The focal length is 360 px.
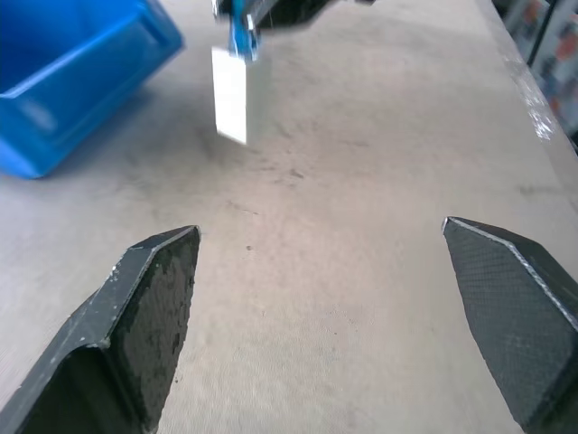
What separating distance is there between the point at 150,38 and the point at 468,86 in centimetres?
21.0

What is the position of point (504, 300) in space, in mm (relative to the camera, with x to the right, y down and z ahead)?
(45, 17, 74)

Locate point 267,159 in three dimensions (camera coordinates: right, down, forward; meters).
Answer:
(-0.011, -0.030, 0.181)

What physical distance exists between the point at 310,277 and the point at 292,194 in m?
0.044

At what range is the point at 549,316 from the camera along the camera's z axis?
0.061m

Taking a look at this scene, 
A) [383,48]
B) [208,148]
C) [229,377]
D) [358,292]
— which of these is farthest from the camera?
[383,48]

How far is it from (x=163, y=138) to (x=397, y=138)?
5.06 inches

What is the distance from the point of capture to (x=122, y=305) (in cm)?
6.1

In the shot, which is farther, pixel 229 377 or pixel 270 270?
pixel 270 270

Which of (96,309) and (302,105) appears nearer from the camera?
(96,309)

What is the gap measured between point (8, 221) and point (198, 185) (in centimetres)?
7.6

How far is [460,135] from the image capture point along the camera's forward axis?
21.4 centimetres

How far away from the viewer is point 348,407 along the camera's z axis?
0.371 ft

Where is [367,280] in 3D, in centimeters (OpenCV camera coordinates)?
(3.1, 2.5, 14.4)

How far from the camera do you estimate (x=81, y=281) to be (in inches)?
5.06

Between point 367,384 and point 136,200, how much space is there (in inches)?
4.66

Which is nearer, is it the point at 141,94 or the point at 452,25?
the point at 141,94

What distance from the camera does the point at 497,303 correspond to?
7.7 cm

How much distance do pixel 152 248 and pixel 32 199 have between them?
109mm

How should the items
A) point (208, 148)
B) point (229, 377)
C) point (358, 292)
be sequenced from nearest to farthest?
point (229, 377) → point (358, 292) → point (208, 148)

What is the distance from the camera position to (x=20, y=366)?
0.354 ft

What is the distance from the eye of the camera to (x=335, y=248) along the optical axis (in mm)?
152

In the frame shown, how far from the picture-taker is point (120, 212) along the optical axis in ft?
0.493
